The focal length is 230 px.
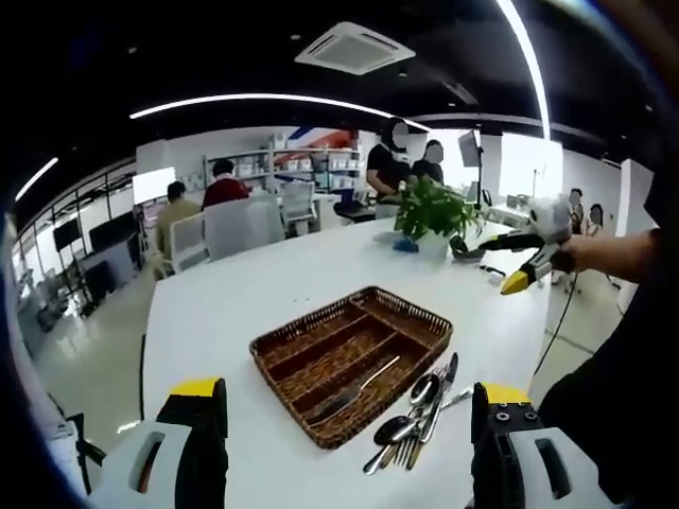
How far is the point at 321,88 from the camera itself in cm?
326.5

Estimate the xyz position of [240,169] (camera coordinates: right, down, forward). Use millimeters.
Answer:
(-2674, -2524, 4448)

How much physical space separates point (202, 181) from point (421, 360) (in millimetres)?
5468

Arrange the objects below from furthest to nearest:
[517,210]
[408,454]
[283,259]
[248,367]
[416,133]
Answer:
[416,133], [517,210], [283,259], [248,367], [408,454]

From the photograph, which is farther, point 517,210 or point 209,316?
point 517,210

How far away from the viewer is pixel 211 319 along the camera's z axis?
526 mm

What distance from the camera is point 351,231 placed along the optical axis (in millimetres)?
1291

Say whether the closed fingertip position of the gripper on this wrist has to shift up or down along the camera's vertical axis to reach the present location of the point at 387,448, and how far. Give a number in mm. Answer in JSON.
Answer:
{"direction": "down", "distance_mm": 201}

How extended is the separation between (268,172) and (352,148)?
2734mm

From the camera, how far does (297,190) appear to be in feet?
9.70

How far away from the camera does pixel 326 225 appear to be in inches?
132.02

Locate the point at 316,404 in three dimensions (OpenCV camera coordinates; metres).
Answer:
(-0.058, 0.215, 0.322)

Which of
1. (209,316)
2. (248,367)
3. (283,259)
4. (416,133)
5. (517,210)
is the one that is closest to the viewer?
(248,367)

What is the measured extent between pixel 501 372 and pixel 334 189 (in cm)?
577.0

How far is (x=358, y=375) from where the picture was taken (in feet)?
1.24

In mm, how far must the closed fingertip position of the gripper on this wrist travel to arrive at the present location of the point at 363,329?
373

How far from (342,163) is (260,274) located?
5.80 metres

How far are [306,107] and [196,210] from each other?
14.885 ft

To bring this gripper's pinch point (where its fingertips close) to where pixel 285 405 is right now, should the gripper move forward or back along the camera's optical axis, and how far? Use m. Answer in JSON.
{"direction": "forward", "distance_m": 0.178}

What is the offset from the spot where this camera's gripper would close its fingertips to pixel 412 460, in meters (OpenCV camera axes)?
(0.088, 0.214, 0.103)

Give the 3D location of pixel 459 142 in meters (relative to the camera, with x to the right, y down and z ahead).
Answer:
(1.181, -1.444, 1.930)

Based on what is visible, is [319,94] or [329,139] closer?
[319,94]

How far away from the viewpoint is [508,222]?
2741 mm

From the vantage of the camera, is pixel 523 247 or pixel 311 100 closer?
pixel 523 247

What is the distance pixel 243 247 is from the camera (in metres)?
1.16

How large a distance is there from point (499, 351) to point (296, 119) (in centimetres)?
624.4

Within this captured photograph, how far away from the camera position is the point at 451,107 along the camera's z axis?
3621 mm
